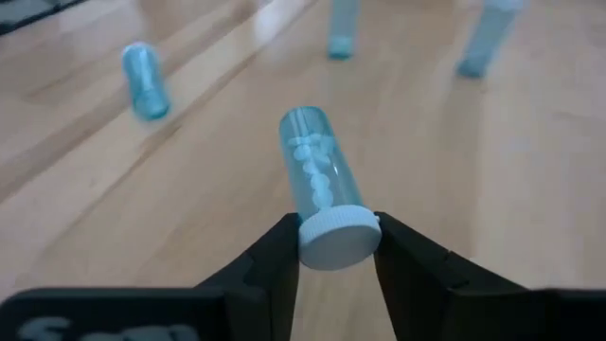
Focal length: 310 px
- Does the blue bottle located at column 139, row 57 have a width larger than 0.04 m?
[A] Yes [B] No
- B
